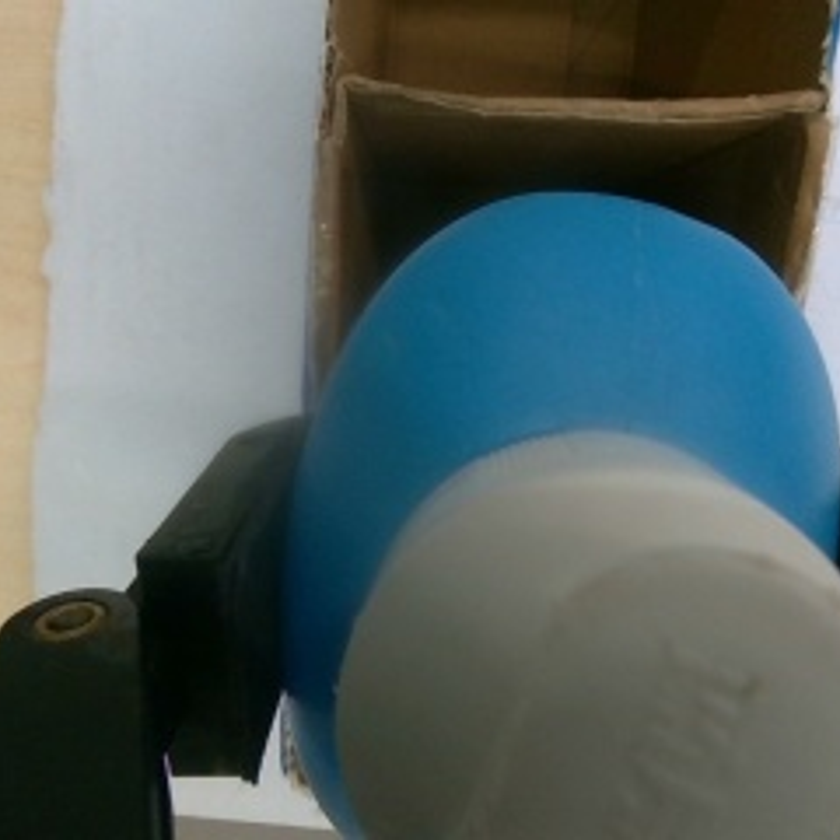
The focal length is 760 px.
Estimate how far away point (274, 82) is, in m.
0.307
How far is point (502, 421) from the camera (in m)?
0.071
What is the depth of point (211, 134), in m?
0.310
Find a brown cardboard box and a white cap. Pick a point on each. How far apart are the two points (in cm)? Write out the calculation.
Brown cardboard box: at (456, 61), depth ≈ 29.7 cm
White cap: at (614, 670), depth ≈ 5.2 cm
Difference across the image ≈ 15.8 cm
Depth difference = 29.7 − 5.2 = 24.5 cm
Total distance = √(difference across the image² + depth difference²) = √(15.8² + 24.5²) = 29.2 cm
